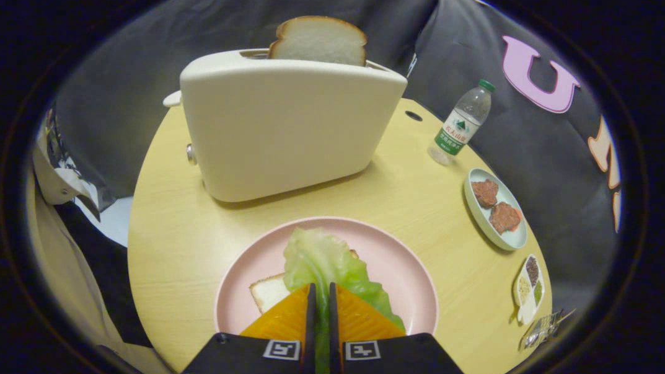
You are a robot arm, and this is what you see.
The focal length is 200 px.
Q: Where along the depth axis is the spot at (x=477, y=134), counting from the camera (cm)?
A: About 54 centimeters.
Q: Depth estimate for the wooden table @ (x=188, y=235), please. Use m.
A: I'd estimate 0.19 meters.
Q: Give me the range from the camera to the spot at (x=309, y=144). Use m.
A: It's roughly 0.20 meters from the lens.
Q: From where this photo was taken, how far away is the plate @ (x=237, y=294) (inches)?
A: Looks like 6 inches.
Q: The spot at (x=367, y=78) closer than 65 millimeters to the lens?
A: no
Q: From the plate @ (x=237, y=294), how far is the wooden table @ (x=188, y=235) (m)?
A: Just about 0.11 meters.
